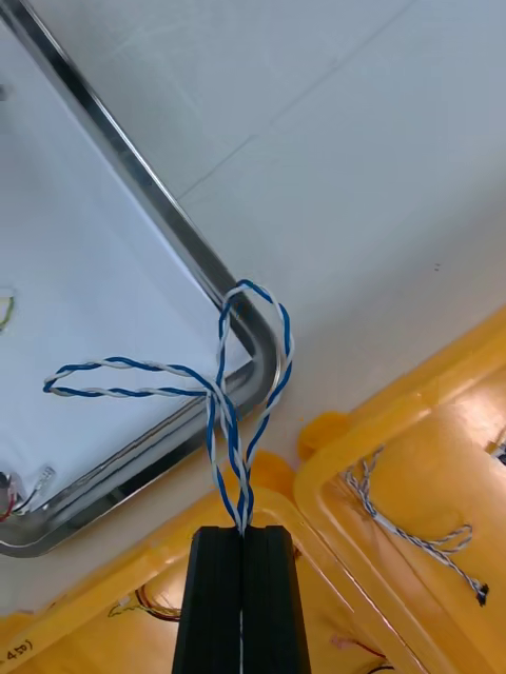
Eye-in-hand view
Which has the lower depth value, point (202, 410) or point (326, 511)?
point (326, 511)
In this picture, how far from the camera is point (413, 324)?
approx. 11.1 inches
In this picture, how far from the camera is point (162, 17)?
approx. 10.0 inches
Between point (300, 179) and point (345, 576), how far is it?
approx. 9.7 inches
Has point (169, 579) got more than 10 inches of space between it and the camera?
yes
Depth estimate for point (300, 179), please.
approx. 10.5 inches
